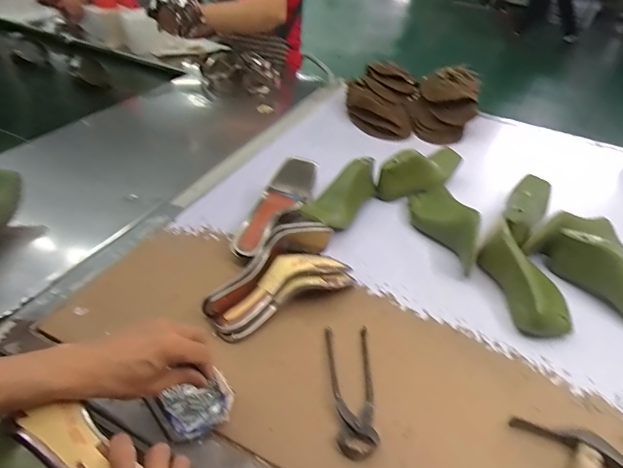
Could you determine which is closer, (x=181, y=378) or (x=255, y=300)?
(x=181, y=378)

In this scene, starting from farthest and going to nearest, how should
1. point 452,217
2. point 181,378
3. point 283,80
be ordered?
point 283,80 → point 452,217 → point 181,378

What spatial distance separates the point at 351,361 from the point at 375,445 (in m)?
0.11

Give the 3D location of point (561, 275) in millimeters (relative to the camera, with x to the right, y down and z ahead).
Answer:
(436, 73, 694)

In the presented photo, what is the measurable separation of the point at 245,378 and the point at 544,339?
1.415ft

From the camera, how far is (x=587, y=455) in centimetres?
43.8

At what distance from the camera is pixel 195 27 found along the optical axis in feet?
3.33

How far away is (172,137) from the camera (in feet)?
3.89

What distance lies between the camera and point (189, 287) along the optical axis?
60.9 cm

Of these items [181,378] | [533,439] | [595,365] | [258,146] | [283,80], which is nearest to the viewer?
[181,378]

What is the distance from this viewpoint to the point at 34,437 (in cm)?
33.7

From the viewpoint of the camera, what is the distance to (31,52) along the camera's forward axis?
1331 millimetres

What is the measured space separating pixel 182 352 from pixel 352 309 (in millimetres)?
268

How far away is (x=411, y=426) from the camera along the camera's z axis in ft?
1.53

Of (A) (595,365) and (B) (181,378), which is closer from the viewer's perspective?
(B) (181,378)

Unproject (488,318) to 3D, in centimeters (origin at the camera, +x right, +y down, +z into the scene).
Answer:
(26.6, 12.6, 59.7)

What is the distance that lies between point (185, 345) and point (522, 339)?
0.47 m

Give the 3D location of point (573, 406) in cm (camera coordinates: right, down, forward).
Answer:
(32.8, 21.6, 49.8)

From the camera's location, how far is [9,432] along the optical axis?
0.34 metres

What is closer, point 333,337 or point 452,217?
point 333,337

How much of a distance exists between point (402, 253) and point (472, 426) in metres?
0.29

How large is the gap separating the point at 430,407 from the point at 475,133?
31.67 inches

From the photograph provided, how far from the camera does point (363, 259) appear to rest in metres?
0.67
